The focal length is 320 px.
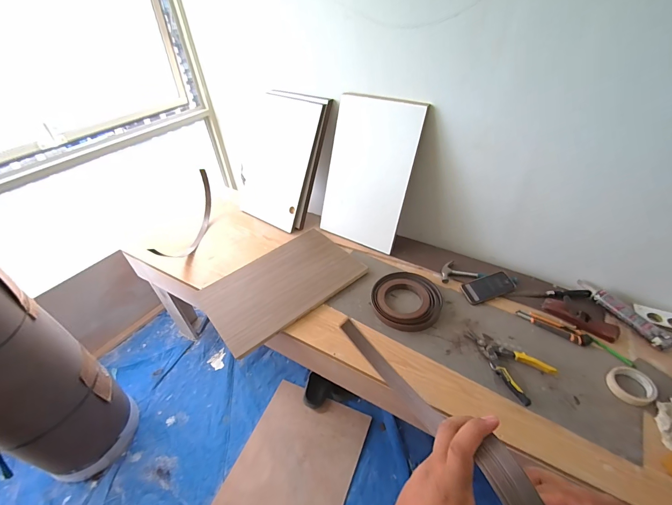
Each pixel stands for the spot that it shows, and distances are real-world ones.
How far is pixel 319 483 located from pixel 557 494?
4.011 ft

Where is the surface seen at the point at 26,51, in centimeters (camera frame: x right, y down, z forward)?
(-127.8, -82.8, 130.8)

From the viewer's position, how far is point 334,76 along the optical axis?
1.262m

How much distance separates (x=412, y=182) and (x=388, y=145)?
0.674 feet

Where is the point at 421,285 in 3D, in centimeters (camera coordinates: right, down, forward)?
(29.4, 11.4, 109.6)

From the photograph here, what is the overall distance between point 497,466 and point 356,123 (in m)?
1.173

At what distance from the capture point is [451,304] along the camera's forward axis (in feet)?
3.514

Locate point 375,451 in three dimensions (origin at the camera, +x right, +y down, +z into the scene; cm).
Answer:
(16.2, 80.4, 128.0)

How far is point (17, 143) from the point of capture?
1.338 metres

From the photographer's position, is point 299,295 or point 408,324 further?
point 299,295

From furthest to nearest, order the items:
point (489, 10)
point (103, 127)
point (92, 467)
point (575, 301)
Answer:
point (103, 127)
point (92, 467)
point (575, 301)
point (489, 10)

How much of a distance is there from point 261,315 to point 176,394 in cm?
87.0

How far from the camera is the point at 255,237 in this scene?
1.405 meters

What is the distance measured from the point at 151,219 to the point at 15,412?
44.32 inches

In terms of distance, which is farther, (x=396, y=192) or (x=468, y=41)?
(x=396, y=192)

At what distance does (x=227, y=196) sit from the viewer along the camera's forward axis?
1.709 m

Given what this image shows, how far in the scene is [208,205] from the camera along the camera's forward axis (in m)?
1.512

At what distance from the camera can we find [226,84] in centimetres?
178.9

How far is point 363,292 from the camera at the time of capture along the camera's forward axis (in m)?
1.120

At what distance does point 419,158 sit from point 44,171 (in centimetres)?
169.2

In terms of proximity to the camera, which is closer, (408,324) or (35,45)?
(408,324)

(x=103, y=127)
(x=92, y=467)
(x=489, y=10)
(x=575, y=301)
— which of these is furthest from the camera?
(x=103, y=127)

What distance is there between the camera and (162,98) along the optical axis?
1.736m
